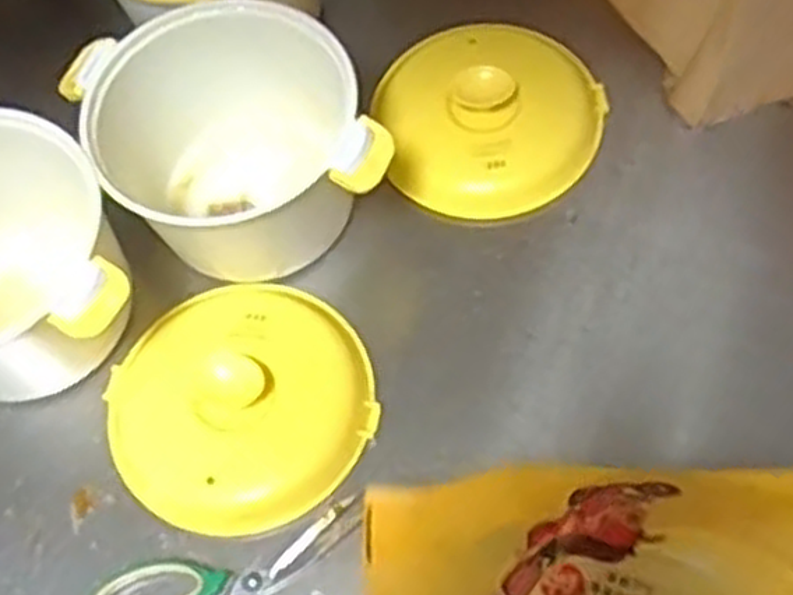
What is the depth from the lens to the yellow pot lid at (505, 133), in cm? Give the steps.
Opposite edges: (369, 109), (610, 109)
Actual span across the line of sight ~ 17.7 cm
Apparent span = 610 - 369 = 241 px
Focal length ~ 1000 px
Distance from the camera = focal length * actual span / apparent span = 1000 * 17.7 / 241 = 73.4 cm
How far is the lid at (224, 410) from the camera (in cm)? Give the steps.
Opposite edges: (106, 410), (380, 410)
Actual span across the line of sight ~ 17.6 cm
Apparent span = 380 - 106 = 274 px
Distance from the camera = focal length * actual span / apparent span = 1000 * 17.6 / 274 = 64.2 cm
